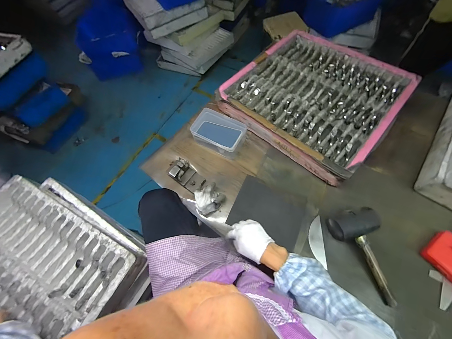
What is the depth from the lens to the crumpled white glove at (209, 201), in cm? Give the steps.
Edge pixels: (197, 211), (223, 194)
Actual size across the view ≈ 9.8 cm
Size in pixels = √((223 − 197)² + (211 − 194)²) = 31 px
Focal length ≈ 190 px
Distance from the camera = focal length × actual size / size in pixels = 190 × 9.8 / 31 = 60.1 cm
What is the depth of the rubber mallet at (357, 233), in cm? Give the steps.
Edge pixels: (326, 218), (396, 305)
Actual size across the view ≈ 30.0 cm
Size in pixels = √((396 − 326)² + (305 − 218)²) = 112 px
Distance from the camera = focal length × actual size / size in pixels = 190 × 30.0 / 112 = 50.9 cm
